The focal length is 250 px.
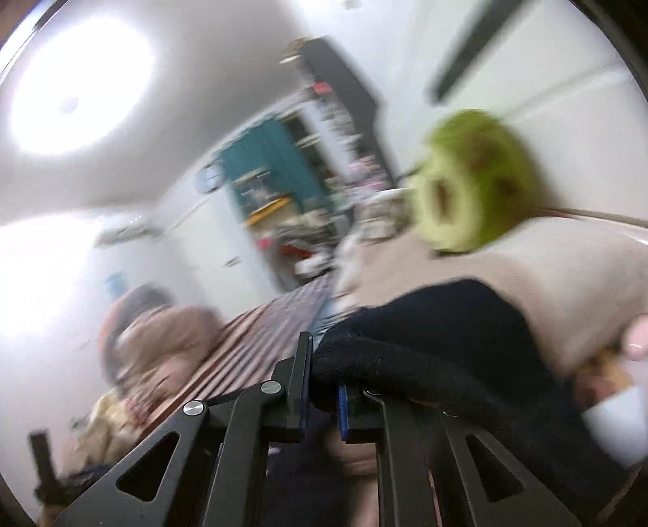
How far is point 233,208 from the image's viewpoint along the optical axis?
320.4 centimetres

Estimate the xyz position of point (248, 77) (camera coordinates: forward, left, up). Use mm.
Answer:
(1937, 722, 2076)

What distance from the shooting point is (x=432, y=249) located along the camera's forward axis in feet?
1.595

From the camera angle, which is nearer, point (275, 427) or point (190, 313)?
point (275, 427)

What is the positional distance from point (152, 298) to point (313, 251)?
147.1 centimetres

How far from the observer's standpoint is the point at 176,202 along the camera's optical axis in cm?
331.5

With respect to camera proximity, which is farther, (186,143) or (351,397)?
(186,143)

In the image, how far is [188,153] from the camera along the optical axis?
274.1 centimetres

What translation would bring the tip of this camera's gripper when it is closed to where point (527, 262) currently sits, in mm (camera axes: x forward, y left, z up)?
(34, -184, 48)

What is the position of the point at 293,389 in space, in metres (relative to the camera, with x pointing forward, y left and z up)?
(0.078, 0.008, -0.039)

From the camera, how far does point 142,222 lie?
2849 millimetres

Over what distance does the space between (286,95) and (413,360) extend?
3476 mm

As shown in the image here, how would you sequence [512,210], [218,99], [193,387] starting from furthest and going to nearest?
1. [218,99]
2. [193,387]
3. [512,210]

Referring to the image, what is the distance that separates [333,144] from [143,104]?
2245 millimetres

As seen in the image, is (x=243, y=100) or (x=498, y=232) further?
(x=243, y=100)

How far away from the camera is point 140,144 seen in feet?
6.375

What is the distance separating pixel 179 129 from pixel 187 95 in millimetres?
531

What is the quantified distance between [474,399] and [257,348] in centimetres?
81.5

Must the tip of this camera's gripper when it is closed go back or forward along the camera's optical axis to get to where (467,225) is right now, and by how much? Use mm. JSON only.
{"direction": "forward", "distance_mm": 192}

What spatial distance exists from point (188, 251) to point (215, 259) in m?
0.533

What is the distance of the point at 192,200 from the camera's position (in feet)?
10.735

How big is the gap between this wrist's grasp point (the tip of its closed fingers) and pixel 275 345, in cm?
66.3

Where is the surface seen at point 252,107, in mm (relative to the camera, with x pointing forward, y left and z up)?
(2527, 808, 2098)

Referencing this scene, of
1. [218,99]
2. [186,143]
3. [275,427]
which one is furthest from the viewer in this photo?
[186,143]

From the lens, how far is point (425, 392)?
0.069 m

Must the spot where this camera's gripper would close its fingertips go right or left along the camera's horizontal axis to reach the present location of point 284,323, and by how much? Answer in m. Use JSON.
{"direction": "left", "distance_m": 0.126}

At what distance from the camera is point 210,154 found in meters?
3.009
